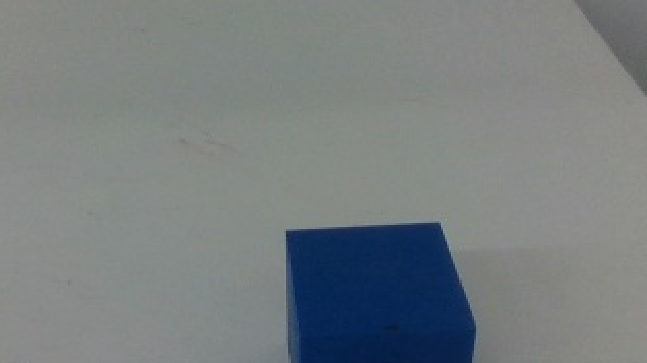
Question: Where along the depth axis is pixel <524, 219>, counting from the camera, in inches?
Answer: Depth: 15.5 in.

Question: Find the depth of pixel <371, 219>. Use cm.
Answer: Around 39.3 cm.

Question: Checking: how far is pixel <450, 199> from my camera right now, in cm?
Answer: Its depth is about 40.5 cm.

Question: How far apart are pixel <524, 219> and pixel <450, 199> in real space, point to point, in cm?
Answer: Just about 3.2 cm.

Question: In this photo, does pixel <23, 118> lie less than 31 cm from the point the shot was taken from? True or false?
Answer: False

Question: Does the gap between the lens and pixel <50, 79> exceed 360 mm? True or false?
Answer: True

